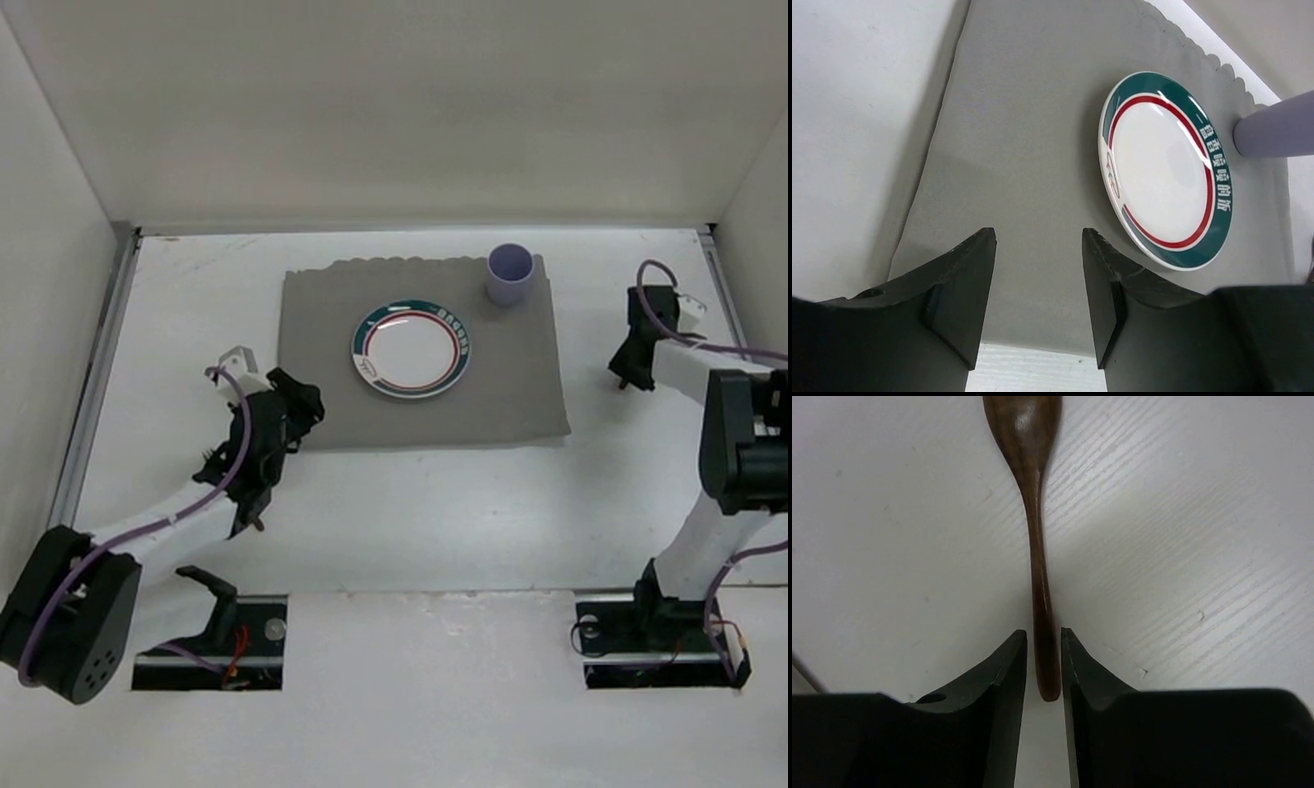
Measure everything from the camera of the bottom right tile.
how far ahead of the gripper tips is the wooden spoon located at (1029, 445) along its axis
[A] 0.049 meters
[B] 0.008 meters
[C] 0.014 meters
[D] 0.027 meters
[A] 0.049 meters
